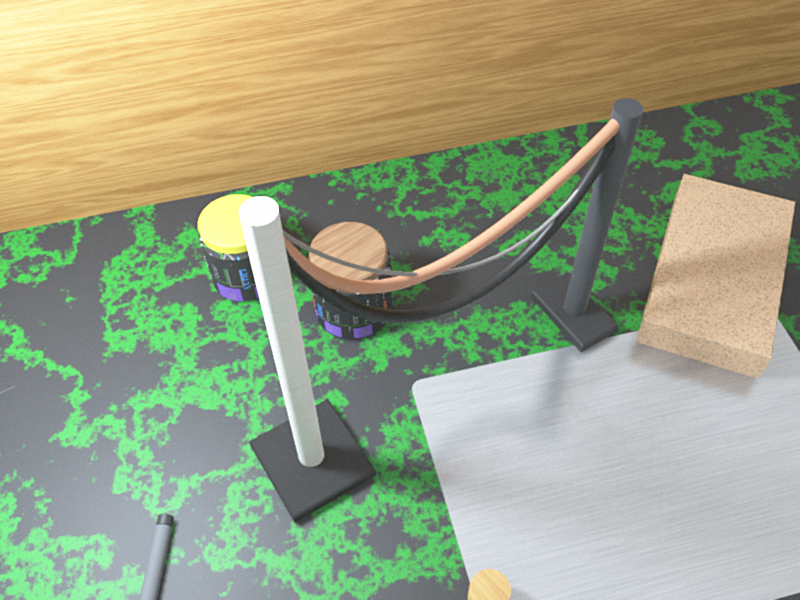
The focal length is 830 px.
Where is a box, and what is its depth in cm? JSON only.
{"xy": [719, 276], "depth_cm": 93.5}
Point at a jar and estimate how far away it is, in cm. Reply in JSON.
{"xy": [359, 251], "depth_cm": 87.7}
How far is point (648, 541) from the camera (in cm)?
79.8
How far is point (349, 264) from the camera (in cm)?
64.5
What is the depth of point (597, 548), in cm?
79.4
